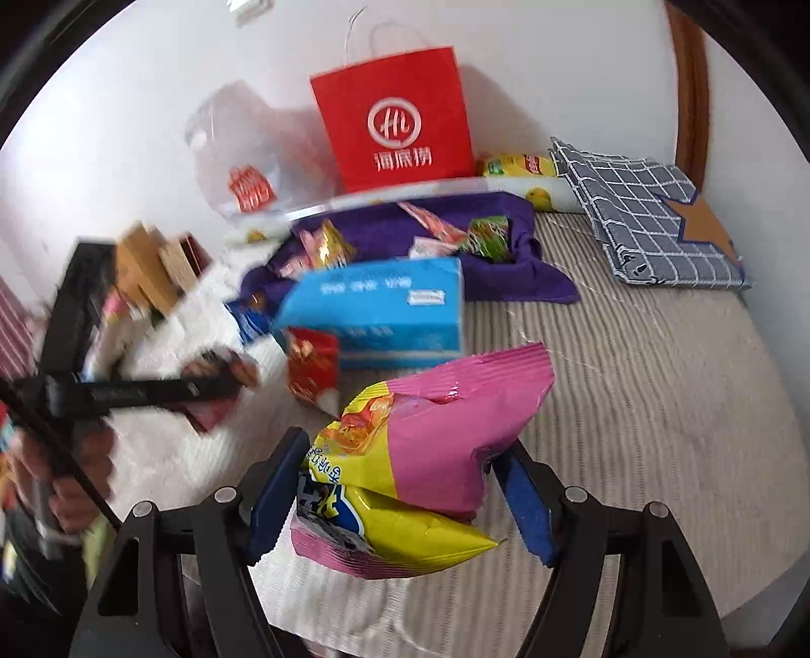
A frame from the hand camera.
**Distance from camera: which is greater, the blue tissue pack or the grey checked cloth seen at (620, 193)?**
grey checked cloth

**Work out how far the red snack packet seen at (313, 350) is from the camera's viewpoint. I need it in cm.**
22.3

**I'm curious how wide the blue tissue pack is. I need it in cm.**
9.5

**Give me the direct distance from the grey checked cloth seen at (620, 193) to the blue tissue pack seen at (395, 314). I need it in cm.**
40.4

